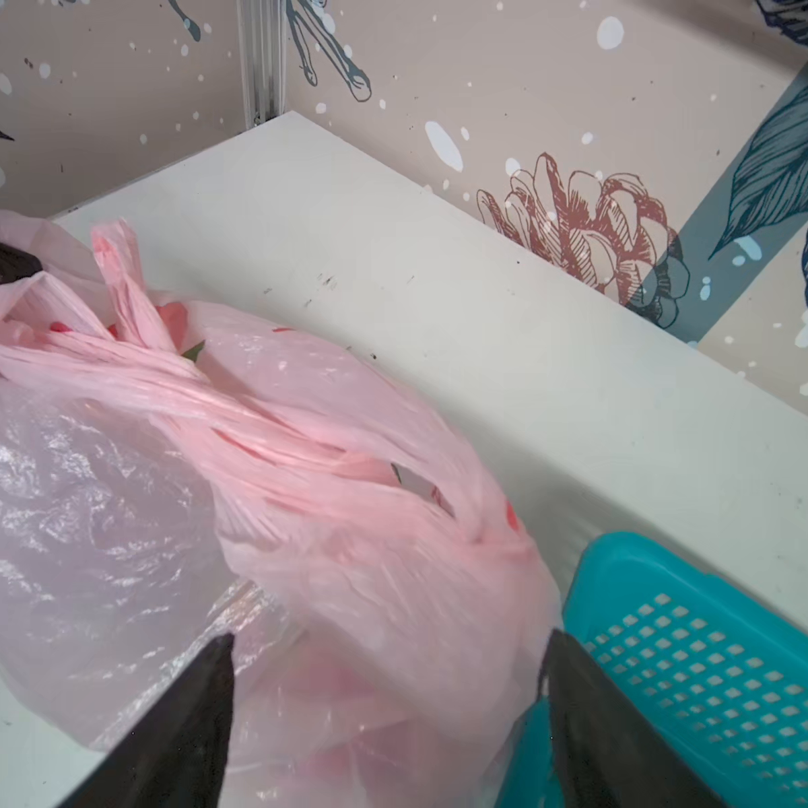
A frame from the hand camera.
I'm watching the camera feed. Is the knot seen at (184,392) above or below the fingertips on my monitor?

Above

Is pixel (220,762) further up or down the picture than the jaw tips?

Down

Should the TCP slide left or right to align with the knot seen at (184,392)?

Left

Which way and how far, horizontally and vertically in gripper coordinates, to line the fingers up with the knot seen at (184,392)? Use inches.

2.6 in left, then 0.9 in up

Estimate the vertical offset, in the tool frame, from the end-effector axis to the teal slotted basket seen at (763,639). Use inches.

4.8 in down

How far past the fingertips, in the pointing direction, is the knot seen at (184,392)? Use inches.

2.7 in

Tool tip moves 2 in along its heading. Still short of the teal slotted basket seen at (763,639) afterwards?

Yes

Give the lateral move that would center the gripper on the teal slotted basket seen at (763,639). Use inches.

7.5 in right

